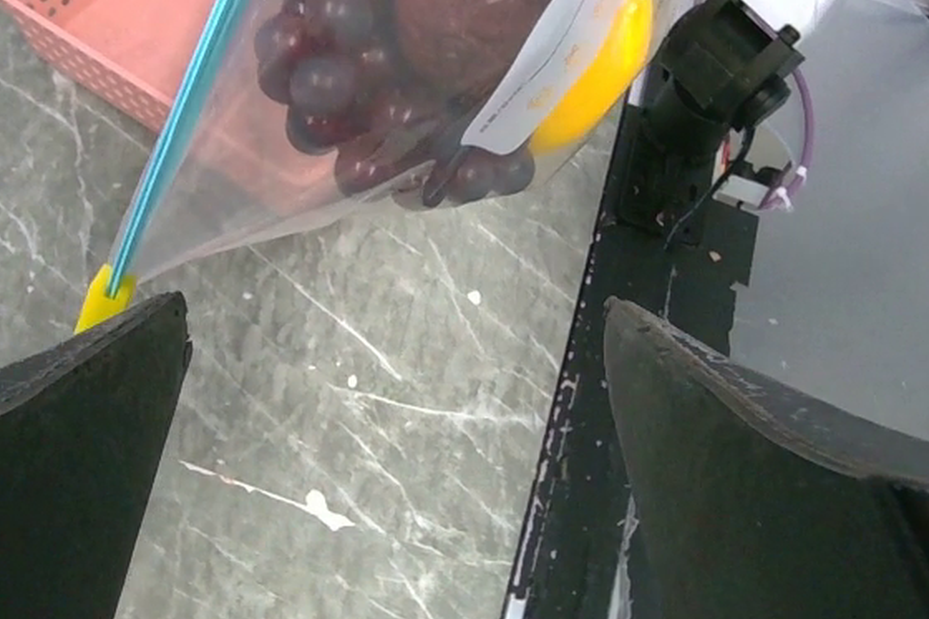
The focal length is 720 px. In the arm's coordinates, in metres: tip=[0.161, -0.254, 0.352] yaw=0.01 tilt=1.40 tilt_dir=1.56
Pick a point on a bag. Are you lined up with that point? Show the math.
Bag: at (442, 15)
Going straight down, the gripper lands at: (351, 519)
Offset right in the image ≈ 0.010 m
Offset up in the image ≈ 0.087 m
Image right, in the arm's axes = (cos(yaw), sin(yaw)) = (cos(0.01), sin(0.01)) = (1.000, 0.010)
Image up, in the arm's axes = (-sin(yaw), cos(yaw)) = (-0.010, 1.000)
Move = offset right × image right + offset up × image up = 0.010 × (1.000, 0.010) + 0.087 × (-0.010, 1.000) = (0.009, 0.087) m
Goal = tip + move = (0.161, -0.254) + (0.009, 0.087) = (0.170, -0.167) m
Distance to move = √(0.009² + 0.087²) = 0.087 m
Lined up (within 0.02 m)? 0.087 ≥ 0.02, so no
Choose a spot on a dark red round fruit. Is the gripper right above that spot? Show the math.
Dark red round fruit: at (339, 14)
Going straight down, the gripper lands at: (351, 519)
Offset right in the image ≈ -0.018 m
Offset up in the image ≈ 0.090 m
Image right, in the arm's axes = (cos(yaw), sin(yaw)) = (cos(0.01), sin(0.01)) = (1.000, 0.010)
Image up, in the arm's axes = (-sin(yaw), cos(yaw)) = (-0.010, 1.000)
Move = offset right × image right + offset up × image up = -0.018 × (1.000, 0.010) + 0.090 × (-0.010, 1.000) = (-0.019, 0.090) m
Goal = tip + move = (0.161, -0.254) + (-0.019, 0.090) = (0.142, -0.164) m
Distance to move = √((-0.019)² + 0.090²) = 0.092 m
Lined up (within 0.02 m)? 0.092 ≥ 0.02, so no
